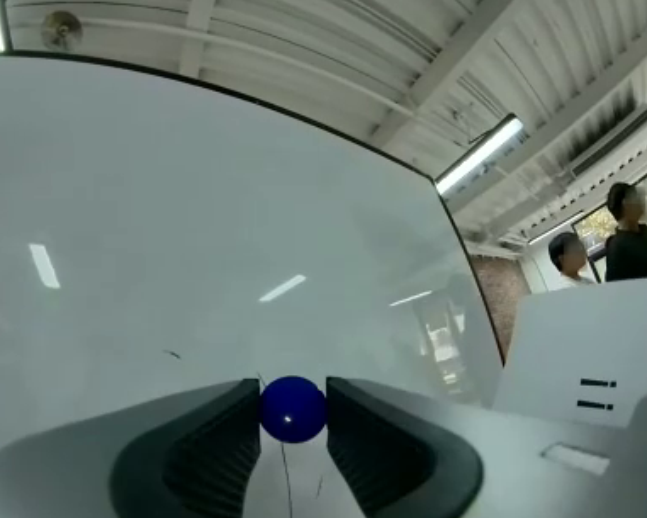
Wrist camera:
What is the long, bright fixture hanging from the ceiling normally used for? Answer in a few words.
Lighting the room
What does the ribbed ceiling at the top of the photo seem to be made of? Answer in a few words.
White-painted metal
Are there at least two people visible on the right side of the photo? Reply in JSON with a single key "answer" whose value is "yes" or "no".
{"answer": "yes"}
Quick one: depth of point (x=206, y=230) (centimeters)? Return JSON.
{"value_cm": 25.9}
Estimate the real-world distance between the spot at (x=292, y=406) and point (x=270, y=352). In centimeters, please. Return JSON.
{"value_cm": 16.7}
